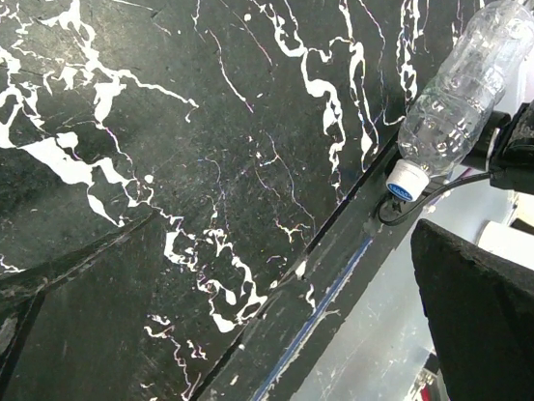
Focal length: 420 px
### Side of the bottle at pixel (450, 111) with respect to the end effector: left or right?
Right

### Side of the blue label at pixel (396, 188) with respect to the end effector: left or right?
Right

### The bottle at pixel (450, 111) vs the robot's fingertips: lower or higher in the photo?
Higher

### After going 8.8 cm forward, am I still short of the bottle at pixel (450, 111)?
Yes

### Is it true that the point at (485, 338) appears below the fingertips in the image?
Yes

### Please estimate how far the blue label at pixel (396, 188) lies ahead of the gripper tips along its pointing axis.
Around 140 mm

